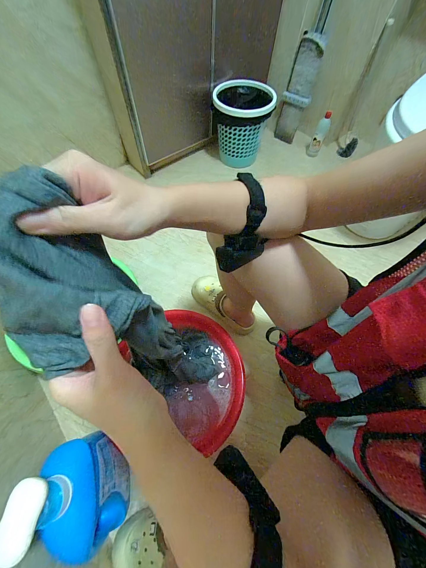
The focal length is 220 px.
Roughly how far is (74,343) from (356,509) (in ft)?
1.325

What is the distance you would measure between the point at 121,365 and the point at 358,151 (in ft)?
4.986

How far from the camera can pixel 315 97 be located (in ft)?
3.441

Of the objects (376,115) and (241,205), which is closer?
(241,205)

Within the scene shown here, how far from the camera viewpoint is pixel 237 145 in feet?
3.302

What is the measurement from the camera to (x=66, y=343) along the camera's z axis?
173 mm

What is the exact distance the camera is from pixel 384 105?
1.124 m

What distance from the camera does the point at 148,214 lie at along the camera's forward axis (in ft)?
0.620

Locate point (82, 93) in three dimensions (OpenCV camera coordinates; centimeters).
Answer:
(-47.3, -69.3, 81.2)

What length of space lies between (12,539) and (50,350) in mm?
346

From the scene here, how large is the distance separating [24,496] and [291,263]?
0.542 m

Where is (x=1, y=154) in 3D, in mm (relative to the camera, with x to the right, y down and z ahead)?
(-748, -456, 789)

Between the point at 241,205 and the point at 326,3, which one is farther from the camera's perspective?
the point at 326,3

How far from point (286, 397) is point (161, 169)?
1084 millimetres

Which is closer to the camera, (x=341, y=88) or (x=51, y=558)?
(x=51, y=558)

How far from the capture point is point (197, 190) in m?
0.233

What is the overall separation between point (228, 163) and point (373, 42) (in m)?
0.683

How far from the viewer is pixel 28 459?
0.449m

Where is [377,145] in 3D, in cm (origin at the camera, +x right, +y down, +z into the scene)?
(86.5, -72.8, 117.8)

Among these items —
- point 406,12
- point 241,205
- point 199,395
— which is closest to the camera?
point 241,205

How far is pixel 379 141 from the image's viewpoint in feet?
3.798

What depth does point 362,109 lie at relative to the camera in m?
1.109

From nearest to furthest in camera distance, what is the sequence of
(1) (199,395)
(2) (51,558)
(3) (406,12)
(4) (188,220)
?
(4) (188,220) < (2) (51,558) < (1) (199,395) < (3) (406,12)
